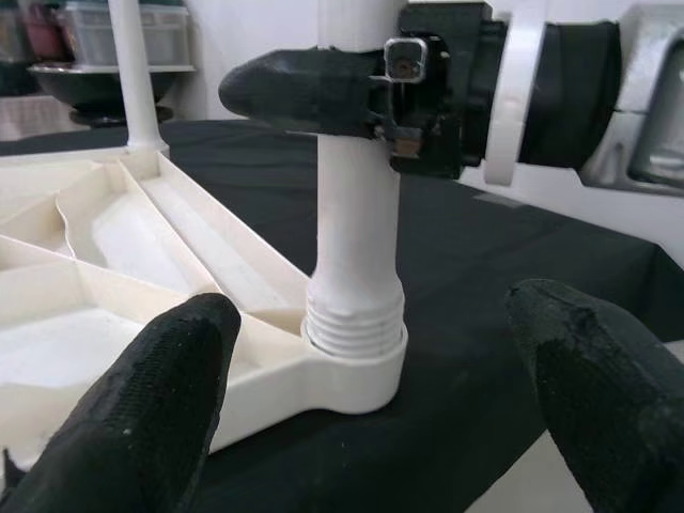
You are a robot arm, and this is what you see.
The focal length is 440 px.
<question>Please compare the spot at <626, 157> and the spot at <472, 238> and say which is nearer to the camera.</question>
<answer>spot at <626, 157></answer>
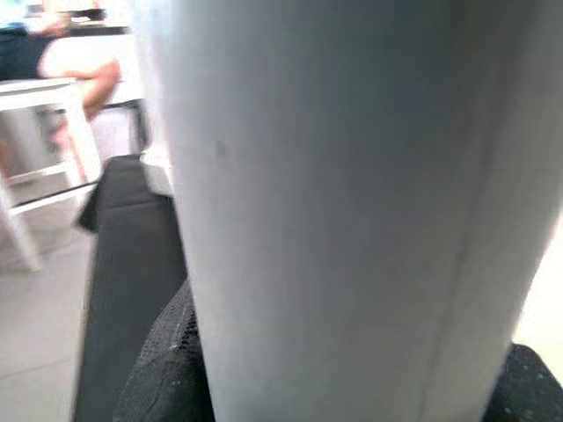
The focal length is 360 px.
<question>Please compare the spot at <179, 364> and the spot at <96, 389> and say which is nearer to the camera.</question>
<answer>spot at <179, 364></answer>
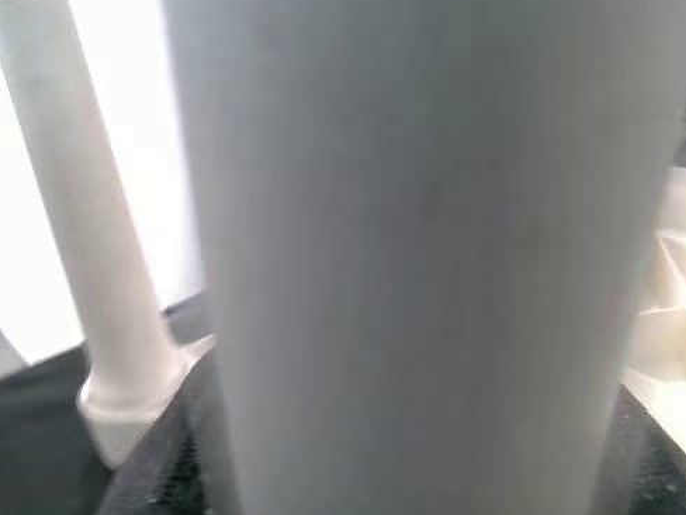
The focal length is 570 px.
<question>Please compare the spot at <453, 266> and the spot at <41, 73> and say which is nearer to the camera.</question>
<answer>spot at <453, 266></answer>
